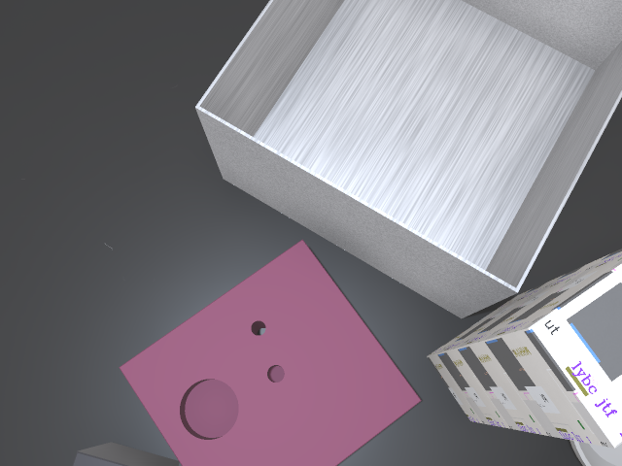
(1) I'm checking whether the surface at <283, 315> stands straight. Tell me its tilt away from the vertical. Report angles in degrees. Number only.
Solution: 90
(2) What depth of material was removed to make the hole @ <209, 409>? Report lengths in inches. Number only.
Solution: 0.7
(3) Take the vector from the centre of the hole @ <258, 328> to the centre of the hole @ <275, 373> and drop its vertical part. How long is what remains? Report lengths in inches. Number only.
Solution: 1.2
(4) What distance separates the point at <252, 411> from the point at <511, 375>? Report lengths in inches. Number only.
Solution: 6.6
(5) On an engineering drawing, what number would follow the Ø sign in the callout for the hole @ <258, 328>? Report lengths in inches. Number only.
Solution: 0.4
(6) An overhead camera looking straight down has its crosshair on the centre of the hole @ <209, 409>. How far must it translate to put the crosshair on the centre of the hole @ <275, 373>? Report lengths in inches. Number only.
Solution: 1.8
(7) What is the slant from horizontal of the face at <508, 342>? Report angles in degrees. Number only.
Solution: 90
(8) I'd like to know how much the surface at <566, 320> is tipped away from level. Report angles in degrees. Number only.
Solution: 0
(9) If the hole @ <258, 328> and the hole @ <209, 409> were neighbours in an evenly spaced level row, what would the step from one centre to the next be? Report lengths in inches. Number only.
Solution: 2.3
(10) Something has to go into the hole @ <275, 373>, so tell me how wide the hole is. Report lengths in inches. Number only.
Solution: 0.4
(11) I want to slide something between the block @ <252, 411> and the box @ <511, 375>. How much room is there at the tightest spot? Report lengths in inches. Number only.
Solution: 1.1
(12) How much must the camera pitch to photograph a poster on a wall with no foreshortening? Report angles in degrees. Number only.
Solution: 76
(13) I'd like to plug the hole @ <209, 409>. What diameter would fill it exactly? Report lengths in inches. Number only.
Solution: 1.4
